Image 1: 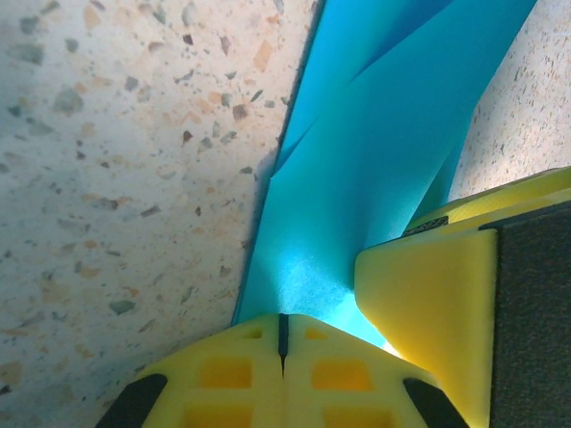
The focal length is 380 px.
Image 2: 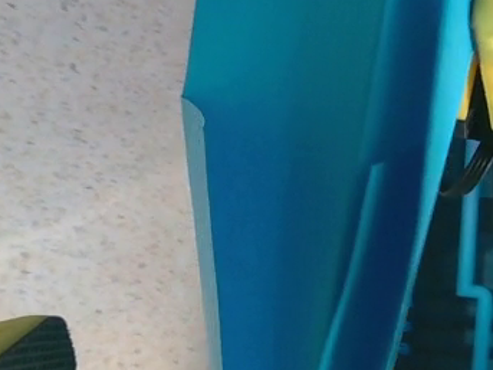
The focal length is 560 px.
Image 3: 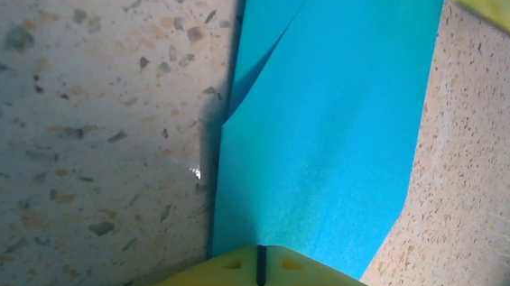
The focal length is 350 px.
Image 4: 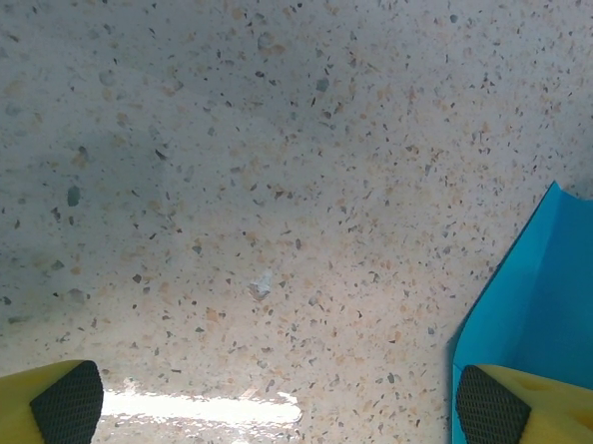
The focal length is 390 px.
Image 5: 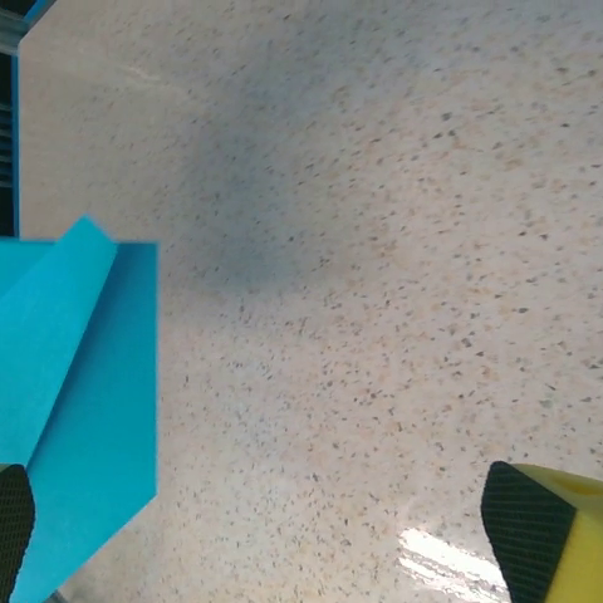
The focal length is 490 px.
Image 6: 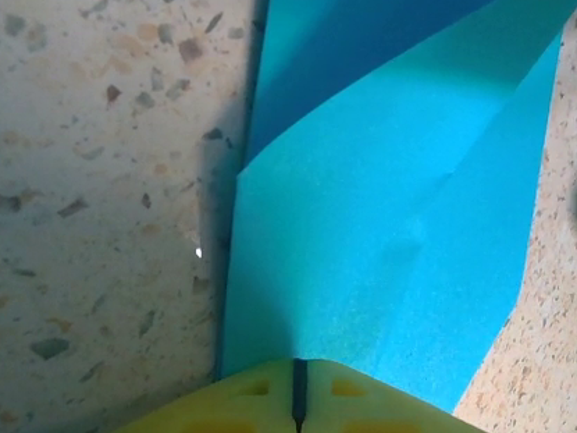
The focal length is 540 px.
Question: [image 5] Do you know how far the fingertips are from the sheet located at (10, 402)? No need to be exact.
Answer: roughly 12 centimetres

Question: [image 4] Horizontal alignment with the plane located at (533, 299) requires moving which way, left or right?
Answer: Right, judging by the image.

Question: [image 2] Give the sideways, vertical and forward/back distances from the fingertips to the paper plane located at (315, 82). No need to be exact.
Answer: 0 centimetres left, 4 centimetres up and 2 centimetres forward in the hand's frame.

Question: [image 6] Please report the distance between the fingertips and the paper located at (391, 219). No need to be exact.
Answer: 3 centimetres from the fingertips.

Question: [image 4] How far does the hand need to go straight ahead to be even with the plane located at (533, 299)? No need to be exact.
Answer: Approximately 9 centimetres.

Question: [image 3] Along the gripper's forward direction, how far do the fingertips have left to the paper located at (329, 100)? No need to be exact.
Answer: 2 centimetres in the pointing direction.

